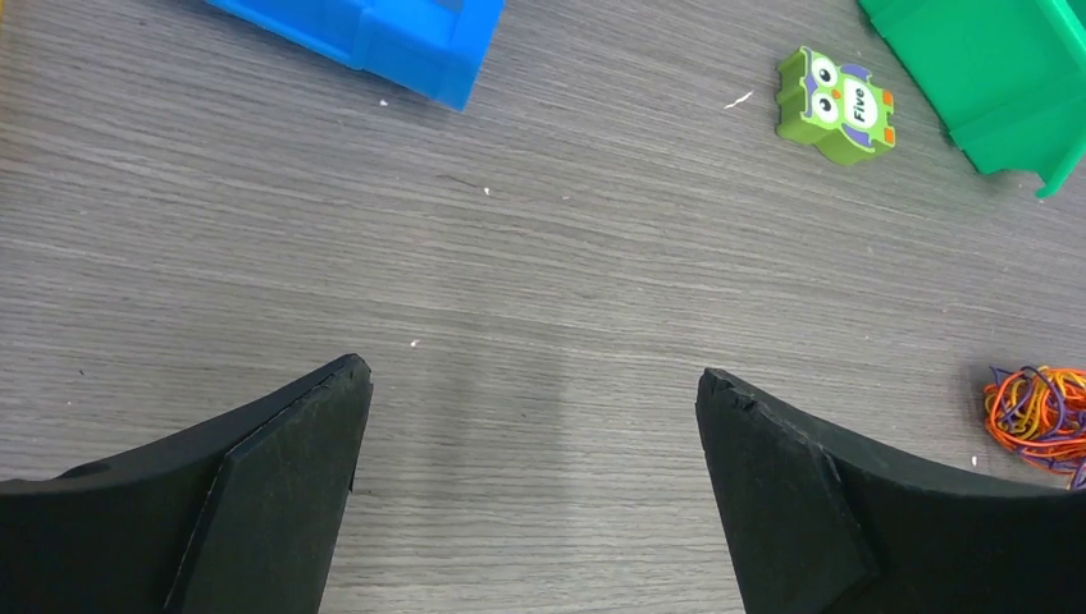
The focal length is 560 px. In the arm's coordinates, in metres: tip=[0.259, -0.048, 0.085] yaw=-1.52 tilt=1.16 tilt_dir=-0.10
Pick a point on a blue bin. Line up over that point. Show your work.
Blue bin: at (416, 41)
Spot straight below the gripper: (469, 401)
Error right in the picture ~ -0.035 m
Error up in the picture ~ 0.113 m
Picture right, in the arm's axes = (cos(yaw), sin(yaw)) = (cos(-1.52), sin(-1.52)) = (0.051, -0.999)
Picture up, in the arm's axes = (-sin(yaw), cos(yaw)) = (0.999, 0.051)
Move = error right * picture right + error up * picture up = -0.035 * (0.051, -0.999) + 0.113 * (0.999, 0.051) = (0.111, 0.041) m
Goal = tip + move = (0.259, -0.048) + (0.111, 0.041) = (0.370, -0.007) m
Distance to move = sqrt(0.111**2 + 0.041**2) = 0.118 m
Lined up already (within 0.02 m)? 0.118 >= 0.02, so no
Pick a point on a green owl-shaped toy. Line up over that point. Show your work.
Green owl-shaped toy: at (835, 108)
Spot straight below the gripper: (469, 401)
Error right in the picture ~ 0.192 m
Error up in the picture ~ 0.163 m
Picture right, in the arm's axes = (cos(yaw), sin(yaw)) = (cos(-1.52), sin(-1.52)) = (0.051, -0.999)
Picture up, in the arm's axes = (-sin(yaw), cos(yaw)) = (0.999, 0.051)
Move = error right * picture right + error up * picture up = 0.192 * (0.051, -0.999) + 0.163 * (0.999, 0.051) = (0.173, -0.183) m
Goal = tip + move = (0.259, -0.048) + (0.173, -0.183) = (0.432, -0.231) m
Distance to move = sqrt(0.173**2 + (-0.183)**2) = 0.252 m
Lined up already (within 0.02 m)? 0.252 >= 0.02, so no
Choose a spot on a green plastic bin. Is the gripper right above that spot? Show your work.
Green plastic bin: at (989, 51)
Spot straight below the gripper: (469, 401)
Error right in the picture ~ 0.286 m
Error up in the picture ~ 0.206 m
Picture right, in the arm's axes = (cos(yaw), sin(yaw)) = (cos(-1.52), sin(-1.52)) = (0.051, -0.999)
Picture up, in the arm's axes = (-sin(yaw), cos(yaw)) = (0.999, 0.051)
Move = error right * picture right + error up * picture up = 0.286 * (0.051, -0.999) + 0.206 * (0.999, 0.051) = (0.220, -0.275) m
Goal = tip + move = (0.259, -0.048) + (0.220, -0.275) = (0.479, -0.323) m
Distance to move = sqrt(0.220**2 + (-0.275)**2) = 0.352 m
Lined up (within 0.02 m)? 0.352 >= 0.02, so no
